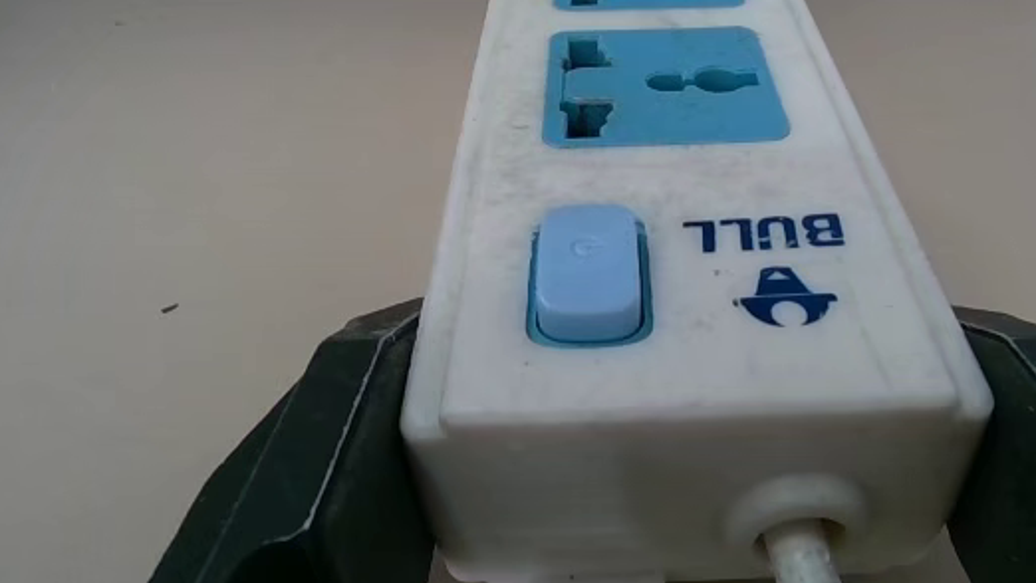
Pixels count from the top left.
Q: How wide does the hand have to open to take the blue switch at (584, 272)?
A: I'd estimate 12 millimetres.
